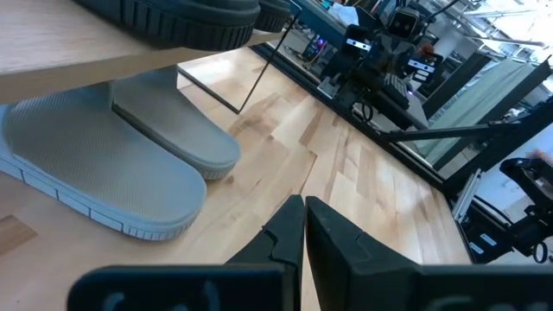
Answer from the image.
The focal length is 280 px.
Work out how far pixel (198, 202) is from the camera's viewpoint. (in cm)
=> 21.7
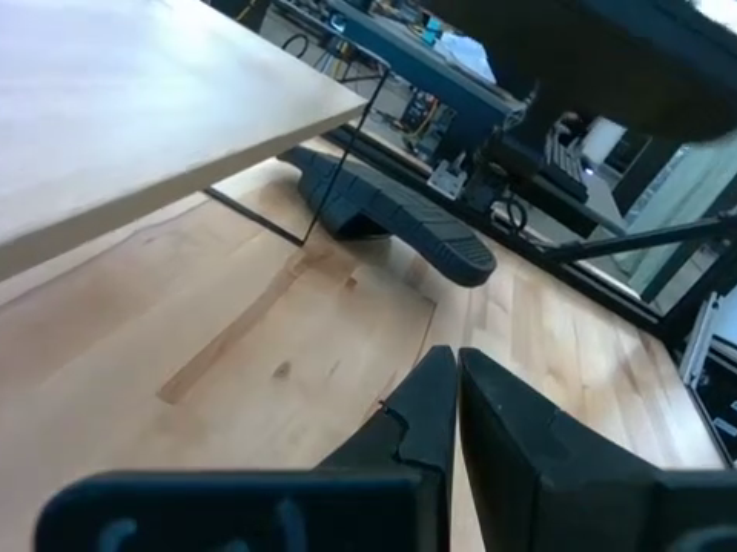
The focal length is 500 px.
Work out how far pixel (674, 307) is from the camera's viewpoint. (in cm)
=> 67.5
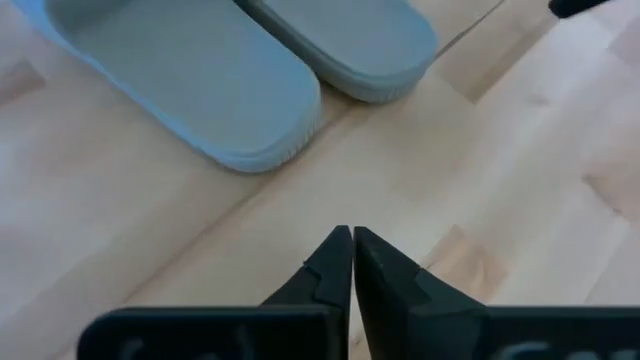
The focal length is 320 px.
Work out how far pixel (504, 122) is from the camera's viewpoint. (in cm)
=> 23.2
